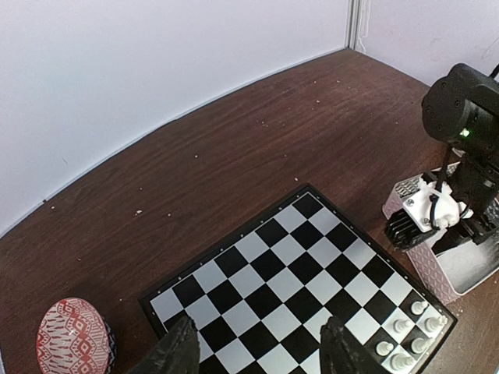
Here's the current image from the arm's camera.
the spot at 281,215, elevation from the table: 0.7 inches
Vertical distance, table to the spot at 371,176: 0.0 inches
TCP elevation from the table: 8.0 inches
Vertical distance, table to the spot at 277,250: 0.7 inches
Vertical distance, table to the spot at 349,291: 0.6 inches
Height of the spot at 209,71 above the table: 2.3 inches
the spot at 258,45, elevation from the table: 3.0 inches
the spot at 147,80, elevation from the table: 3.9 inches
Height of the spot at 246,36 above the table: 4.4 inches
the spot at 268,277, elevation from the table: 0.6 inches
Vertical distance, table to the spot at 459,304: 0.0 inches
